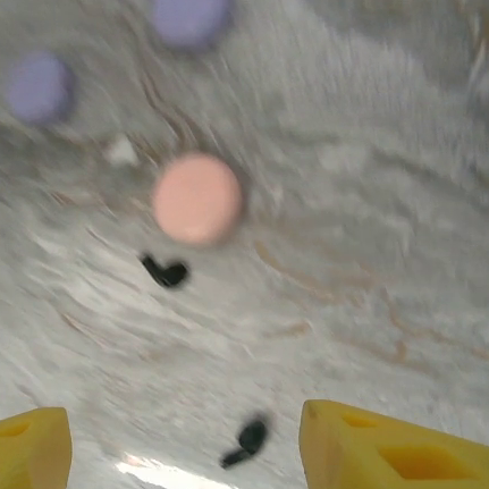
hand lined up w/ the lilac disc @ (192, 13) to within 4 cm?
Answer:
No.
Would you say the pink disc @ (196, 194) is less than 38 cm from the gripper's fingertips?
Answer:
Yes.
How much further along its pointing direction must the tool tip go to reach the level of the lilac disc @ (192, 13)? A rough figure will do.
Answer:
22 cm.
